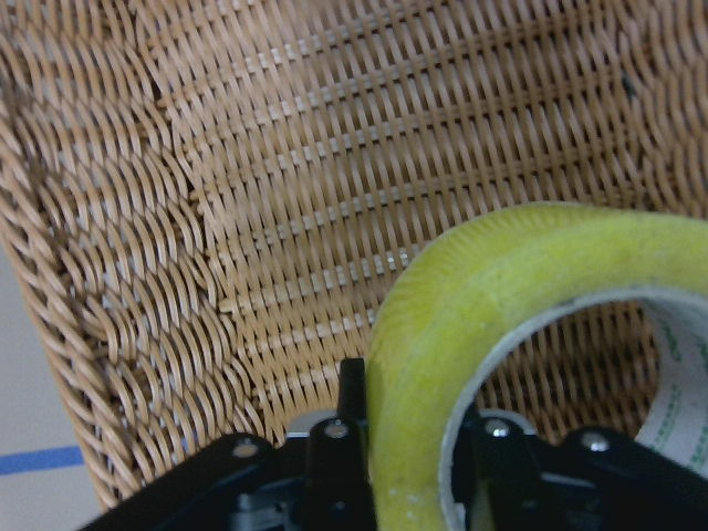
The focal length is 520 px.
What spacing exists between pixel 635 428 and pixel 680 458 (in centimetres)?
4.4

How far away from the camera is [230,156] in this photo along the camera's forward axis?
0.220 meters

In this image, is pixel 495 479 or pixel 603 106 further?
pixel 603 106

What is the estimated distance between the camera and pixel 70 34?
0.677 feet

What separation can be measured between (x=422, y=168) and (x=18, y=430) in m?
0.228

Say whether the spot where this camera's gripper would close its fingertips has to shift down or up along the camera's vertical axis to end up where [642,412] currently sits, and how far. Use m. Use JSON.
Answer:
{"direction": "down", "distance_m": 0.024}

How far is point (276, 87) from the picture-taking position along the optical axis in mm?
215

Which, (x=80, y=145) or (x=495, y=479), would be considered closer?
(x=495, y=479)

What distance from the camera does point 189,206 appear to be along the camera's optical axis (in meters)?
0.224

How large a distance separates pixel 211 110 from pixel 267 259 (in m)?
0.067

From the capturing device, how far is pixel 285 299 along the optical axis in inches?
8.99

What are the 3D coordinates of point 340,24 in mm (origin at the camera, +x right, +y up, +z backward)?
(-9, 97, -209)

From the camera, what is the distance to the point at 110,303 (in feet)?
0.674

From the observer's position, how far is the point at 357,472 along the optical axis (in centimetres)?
10.2

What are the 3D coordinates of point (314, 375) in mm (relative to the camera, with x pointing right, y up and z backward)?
(-22, -50, -232)

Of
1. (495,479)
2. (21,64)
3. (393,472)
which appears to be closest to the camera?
(495,479)

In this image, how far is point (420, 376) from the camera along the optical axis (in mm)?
119

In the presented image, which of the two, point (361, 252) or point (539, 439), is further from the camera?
point (361, 252)

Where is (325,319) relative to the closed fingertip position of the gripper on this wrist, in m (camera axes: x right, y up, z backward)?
(-0.028, 0.014, -0.069)

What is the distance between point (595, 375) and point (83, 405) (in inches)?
8.19

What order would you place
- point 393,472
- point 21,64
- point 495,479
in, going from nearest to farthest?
1. point 495,479
2. point 393,472
3. point 21,64

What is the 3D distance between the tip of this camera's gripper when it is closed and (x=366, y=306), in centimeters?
7.0

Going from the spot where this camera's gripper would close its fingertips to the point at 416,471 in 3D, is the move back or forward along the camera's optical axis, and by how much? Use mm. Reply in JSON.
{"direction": "back", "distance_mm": 38}

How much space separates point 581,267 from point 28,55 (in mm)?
209

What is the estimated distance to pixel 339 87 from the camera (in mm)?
213

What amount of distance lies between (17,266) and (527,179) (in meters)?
0.201

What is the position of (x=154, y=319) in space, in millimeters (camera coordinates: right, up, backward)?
(-87, -23, -215)
